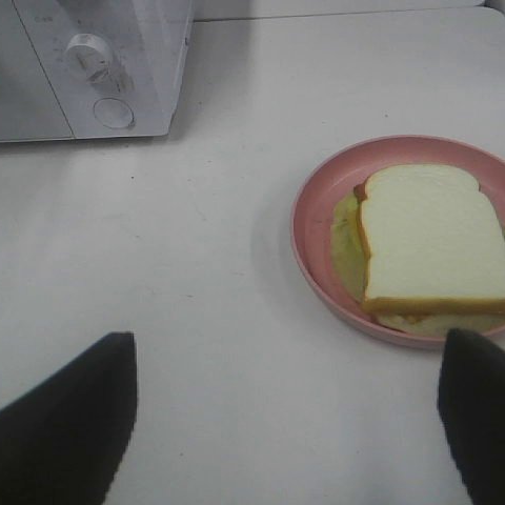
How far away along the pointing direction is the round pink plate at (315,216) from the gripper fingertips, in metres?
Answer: 0.322
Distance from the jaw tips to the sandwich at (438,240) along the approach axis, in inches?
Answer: 9.7
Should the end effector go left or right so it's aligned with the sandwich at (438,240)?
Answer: right
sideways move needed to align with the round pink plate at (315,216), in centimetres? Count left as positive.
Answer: -3.0
